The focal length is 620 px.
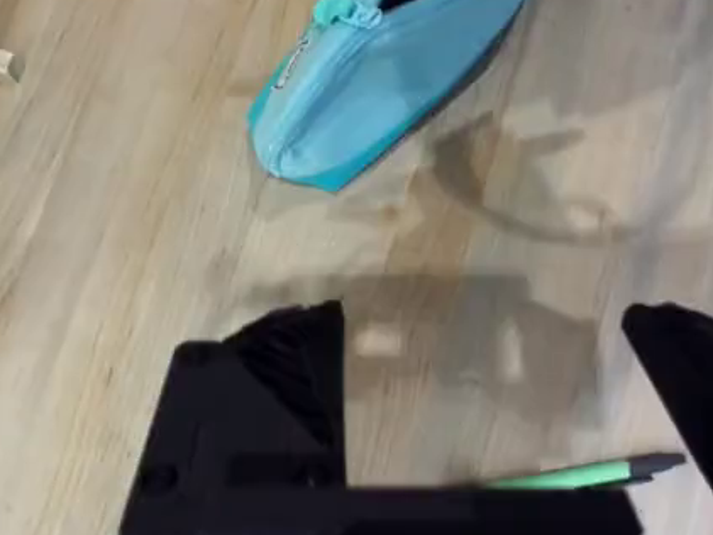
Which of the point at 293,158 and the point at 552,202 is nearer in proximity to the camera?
the point at 293,158

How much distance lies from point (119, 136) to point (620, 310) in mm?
341

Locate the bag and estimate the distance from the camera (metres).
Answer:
[376,78], 0.350 metres

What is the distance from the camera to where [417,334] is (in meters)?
0.383

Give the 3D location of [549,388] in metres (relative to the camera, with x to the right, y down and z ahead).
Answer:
(0.117, 0.073, 0.374)

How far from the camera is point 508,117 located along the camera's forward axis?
0.400 m

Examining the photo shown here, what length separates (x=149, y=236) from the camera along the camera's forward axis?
400mm

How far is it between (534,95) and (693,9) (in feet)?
0.386

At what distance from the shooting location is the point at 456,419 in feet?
1.228

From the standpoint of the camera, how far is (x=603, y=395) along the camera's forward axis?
37.2cm

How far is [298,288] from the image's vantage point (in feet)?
1.281

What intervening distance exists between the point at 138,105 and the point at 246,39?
0.085 meters

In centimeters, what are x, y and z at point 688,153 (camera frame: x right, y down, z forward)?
(20.8, -7.2, 39.1)

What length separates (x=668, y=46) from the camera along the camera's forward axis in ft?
1.316

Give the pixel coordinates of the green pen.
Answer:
(580,473)

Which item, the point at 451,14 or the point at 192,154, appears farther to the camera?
the point at 192,154

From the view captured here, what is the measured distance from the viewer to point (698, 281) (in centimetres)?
37.9

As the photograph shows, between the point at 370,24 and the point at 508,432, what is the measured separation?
24.5 cm
